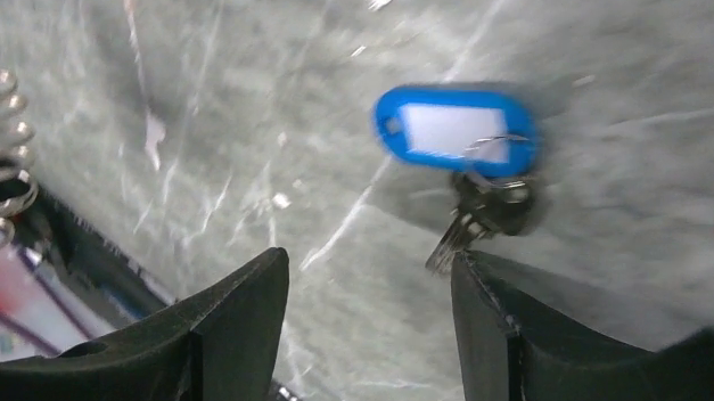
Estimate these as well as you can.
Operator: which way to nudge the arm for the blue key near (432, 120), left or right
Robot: right
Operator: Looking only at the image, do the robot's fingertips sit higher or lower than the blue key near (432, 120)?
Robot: lower
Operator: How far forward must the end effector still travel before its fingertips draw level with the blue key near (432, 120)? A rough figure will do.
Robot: 2cm
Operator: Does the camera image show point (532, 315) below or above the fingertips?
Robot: below
